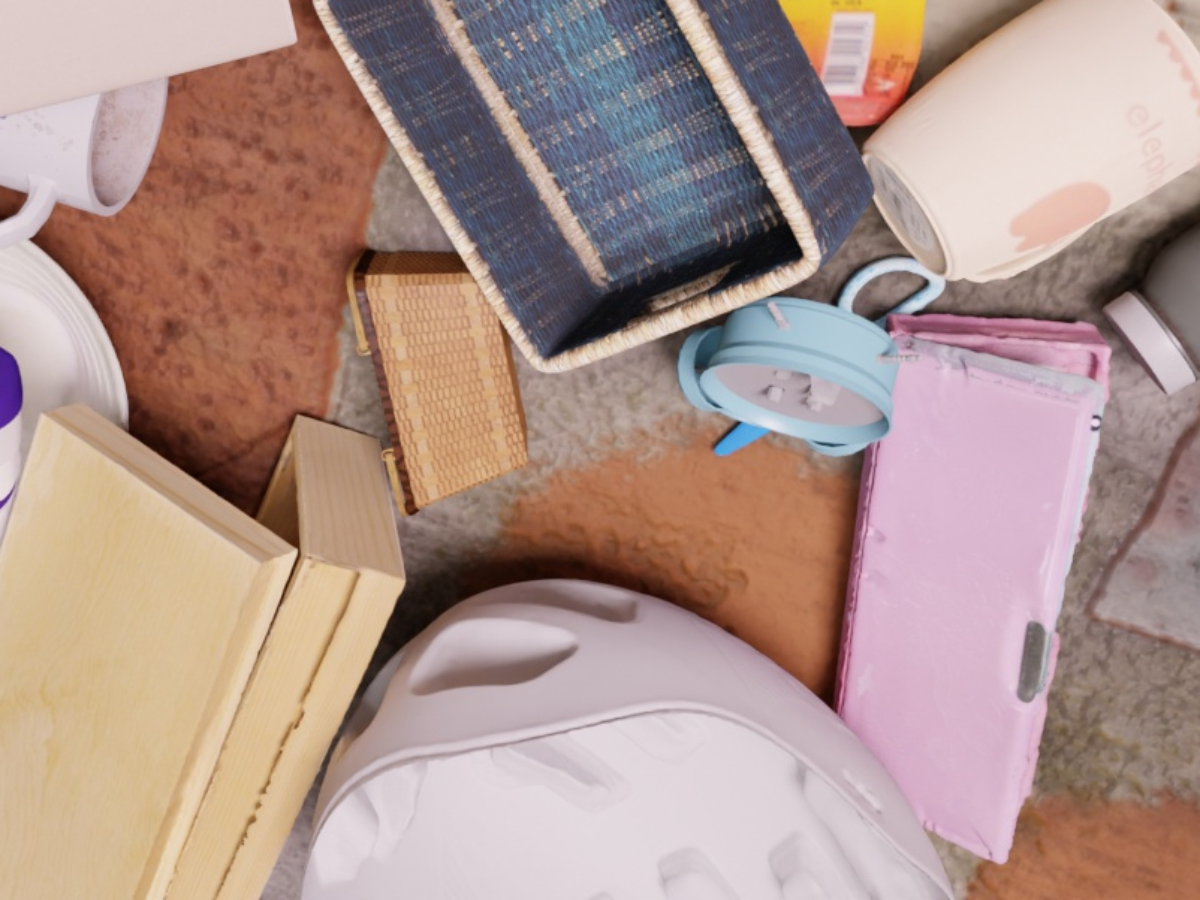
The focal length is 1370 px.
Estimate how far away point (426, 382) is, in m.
0.582
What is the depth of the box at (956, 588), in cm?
58.4
